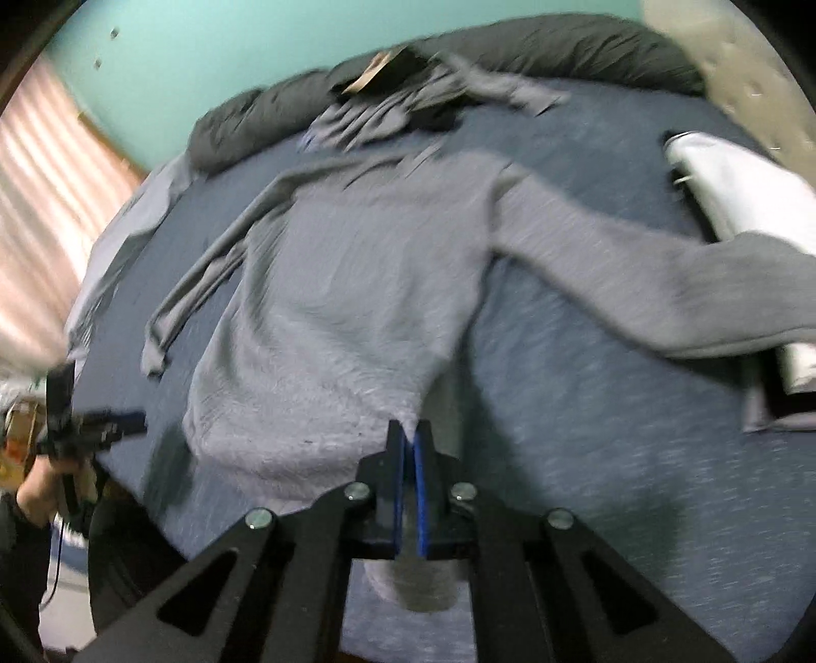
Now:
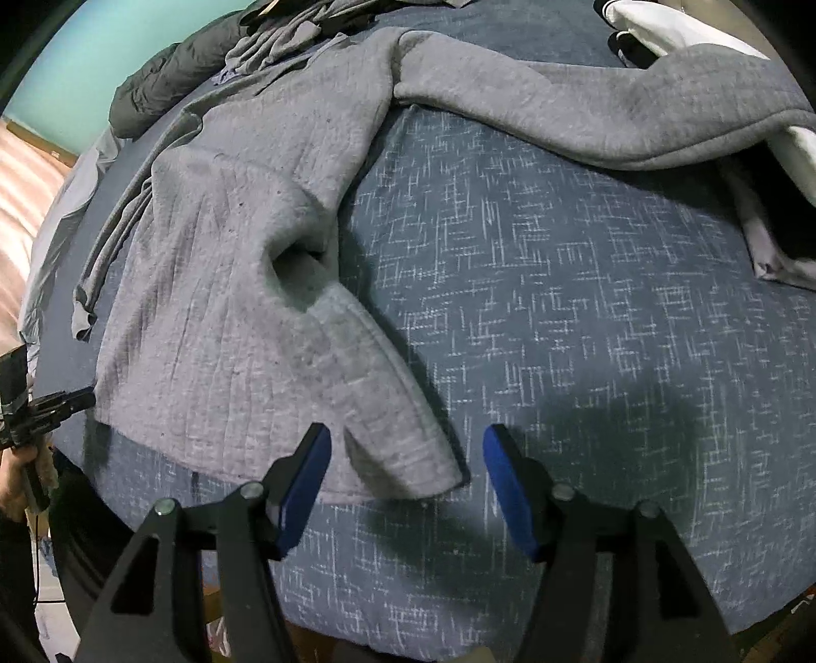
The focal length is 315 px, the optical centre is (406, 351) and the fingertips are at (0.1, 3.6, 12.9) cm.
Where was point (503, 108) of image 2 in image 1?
[584, 283]
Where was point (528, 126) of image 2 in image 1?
[601, 305]
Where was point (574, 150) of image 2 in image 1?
[631, 334]
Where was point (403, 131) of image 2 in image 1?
[501, 286]
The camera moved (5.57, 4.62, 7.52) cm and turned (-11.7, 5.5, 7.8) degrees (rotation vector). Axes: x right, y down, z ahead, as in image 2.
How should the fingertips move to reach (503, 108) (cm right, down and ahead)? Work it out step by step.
Match in image 1: (584, 283)
Lens distortion: too large to triangulate
Depth by eye ≈ 17.5 cm
Right of the camera ≈ 7.3 cm
Down from the camera ≈ -18.1 cm
From the fingertips = (right, down, depth) - fingertips = (7.3, -18.1, 17.5) - (0.1, 3.6, 12.9) = (7.2, -21.7, 4.6) cm
Between the fingers? no
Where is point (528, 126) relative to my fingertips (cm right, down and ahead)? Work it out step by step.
Match in image 1: (601, 305)
Lens distortion: too large to triangulate
Depth by eye ≈ 16.7 cm
Right of the camera ≈ 8.6 cm
Down from the camera ≈ -15.8 cm
From the fingertips = (right, down, depth) - fingertips = (8.6, -15.8, 16.7) - (0.1, 3.6, 12.9) = (8.5, -19.4, 3.8) cm
Between the fingers? no
